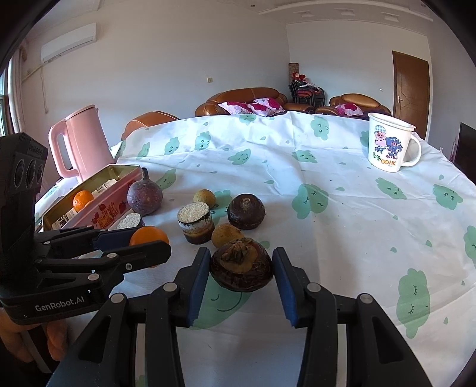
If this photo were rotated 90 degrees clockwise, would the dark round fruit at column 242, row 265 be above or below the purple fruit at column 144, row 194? below
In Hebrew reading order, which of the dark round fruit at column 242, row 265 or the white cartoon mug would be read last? the dark round fruit
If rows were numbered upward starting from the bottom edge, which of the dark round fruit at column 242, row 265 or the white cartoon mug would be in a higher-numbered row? the white cartoon mug
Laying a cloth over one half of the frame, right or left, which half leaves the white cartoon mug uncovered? left
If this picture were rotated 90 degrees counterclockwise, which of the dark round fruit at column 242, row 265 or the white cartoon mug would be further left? the white cartoon mug
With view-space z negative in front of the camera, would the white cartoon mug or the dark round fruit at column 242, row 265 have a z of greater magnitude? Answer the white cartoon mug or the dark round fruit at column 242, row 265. the white cartoon mug
